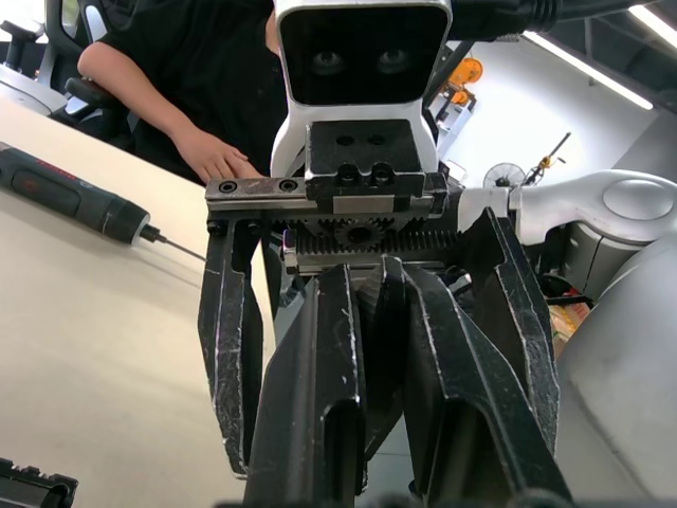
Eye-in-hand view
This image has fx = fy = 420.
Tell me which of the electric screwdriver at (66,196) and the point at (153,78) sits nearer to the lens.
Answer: electric screwdriver at (66,196)
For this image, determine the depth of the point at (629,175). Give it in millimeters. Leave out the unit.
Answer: 267
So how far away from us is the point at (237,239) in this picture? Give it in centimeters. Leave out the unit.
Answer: 12.8
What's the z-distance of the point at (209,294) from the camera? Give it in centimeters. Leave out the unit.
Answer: 11.1
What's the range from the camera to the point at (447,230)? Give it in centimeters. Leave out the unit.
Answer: 14.5
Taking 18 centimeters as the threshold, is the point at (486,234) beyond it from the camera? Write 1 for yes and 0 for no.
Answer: 0
